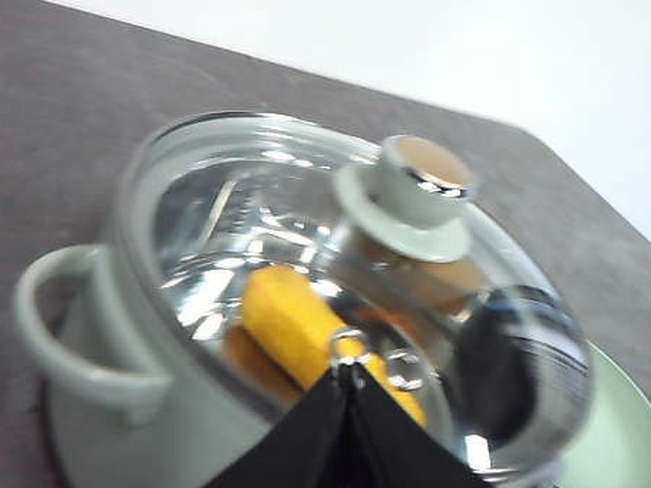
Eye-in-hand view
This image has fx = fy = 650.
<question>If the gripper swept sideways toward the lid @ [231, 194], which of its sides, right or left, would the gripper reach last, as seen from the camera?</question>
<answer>left</answer>
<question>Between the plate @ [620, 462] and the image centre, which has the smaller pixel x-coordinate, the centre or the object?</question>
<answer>the centre</answer>
